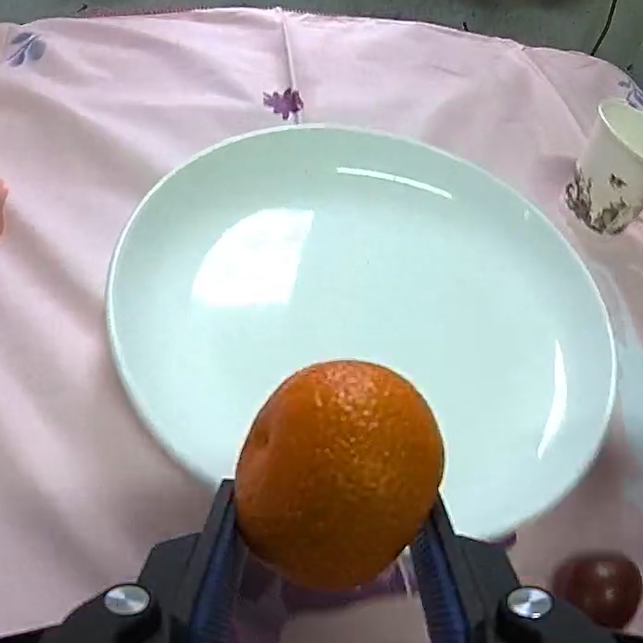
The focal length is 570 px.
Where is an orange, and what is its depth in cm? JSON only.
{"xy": [343, 453], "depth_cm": 9.4}
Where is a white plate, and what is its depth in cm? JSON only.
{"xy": [291, 247], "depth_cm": 31.0}
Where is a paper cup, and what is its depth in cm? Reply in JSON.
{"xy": [627, 163], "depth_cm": 31.3}
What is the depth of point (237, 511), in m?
0.10
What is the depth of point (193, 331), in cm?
26.8
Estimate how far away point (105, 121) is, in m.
0.34
